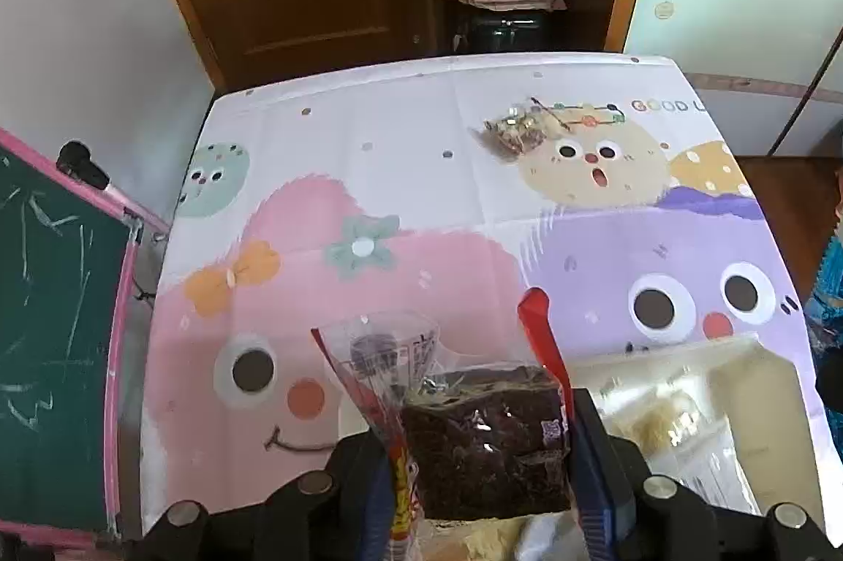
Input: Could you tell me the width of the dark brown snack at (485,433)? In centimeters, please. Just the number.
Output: 4
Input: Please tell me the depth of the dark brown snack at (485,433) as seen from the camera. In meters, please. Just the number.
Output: 0.10
